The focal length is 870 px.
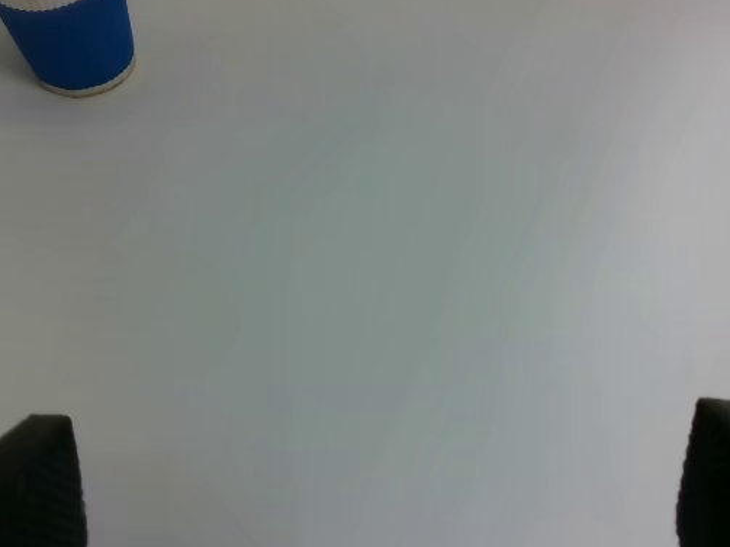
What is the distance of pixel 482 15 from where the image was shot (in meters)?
0.525

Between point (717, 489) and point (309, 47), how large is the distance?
1.429 ft

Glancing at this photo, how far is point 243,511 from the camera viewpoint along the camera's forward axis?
34.8 centimetres

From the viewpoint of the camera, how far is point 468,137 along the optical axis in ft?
1.530

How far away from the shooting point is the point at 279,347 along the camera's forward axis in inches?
15.43

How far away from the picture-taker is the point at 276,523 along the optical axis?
0.345 metres

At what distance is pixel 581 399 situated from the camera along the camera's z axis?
0.374m

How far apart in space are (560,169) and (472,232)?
0.207 ft

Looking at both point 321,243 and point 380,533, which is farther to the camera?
point 321,243

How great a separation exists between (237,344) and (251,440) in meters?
0.048

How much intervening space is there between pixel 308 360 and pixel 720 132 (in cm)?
25.1

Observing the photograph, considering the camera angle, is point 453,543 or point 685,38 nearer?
point 453,543

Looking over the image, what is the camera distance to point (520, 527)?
342 mm

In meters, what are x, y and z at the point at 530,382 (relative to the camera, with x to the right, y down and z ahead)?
(0.072, 0.047, 0.379)

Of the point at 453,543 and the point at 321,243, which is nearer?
the point at 453,543

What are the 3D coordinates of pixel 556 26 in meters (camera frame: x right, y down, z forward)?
(0.112, -0.145, 0.517)

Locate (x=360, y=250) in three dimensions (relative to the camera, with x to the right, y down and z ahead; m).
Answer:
(-0.002, -0.011, 0.423)

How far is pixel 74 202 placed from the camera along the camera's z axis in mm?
445

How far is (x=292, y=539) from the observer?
0.341 meters

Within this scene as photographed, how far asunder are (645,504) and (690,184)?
17.4 cm

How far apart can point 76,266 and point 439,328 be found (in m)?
0.176
